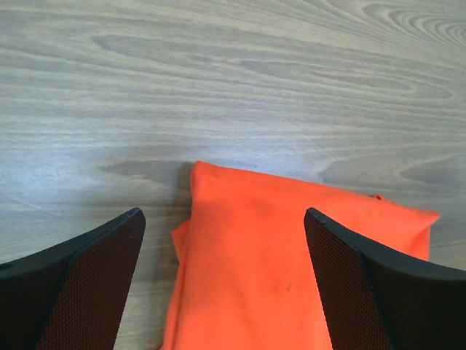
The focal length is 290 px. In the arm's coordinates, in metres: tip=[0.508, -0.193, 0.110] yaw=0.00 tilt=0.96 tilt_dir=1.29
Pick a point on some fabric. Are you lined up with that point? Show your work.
Fabric: at (246, 293)
Going straight down, the gripper lands at: (198, 207)
Gap right in the image ≈ 0.035 m
Gap up in the image ≈ -0.063 m
Image right, in the arm's axes = (cos(yaw), sin(yaw)) = (cos(0.00), sin(0.00)) = (1.000, 0.000)
Image up, in the arm's axes = (-sin(yaw), cos(yaw)) = (0.000, 1.000)
Move = gap right × image right + gap up × image up = 0.035 × (1.000, 0.000) + (-0.063) × (0.000, 1.000) = (0.035, -0.063) m
New position = tip + move = (0.508, -0.193) + (0.035, -0.063) = (0.543, -0.256) m
Distance to move = √(0.035² + (-0.063)²) = 0.072 m
Lined up (within 0.02 m)? 0.072 ≥ 0.02, so no
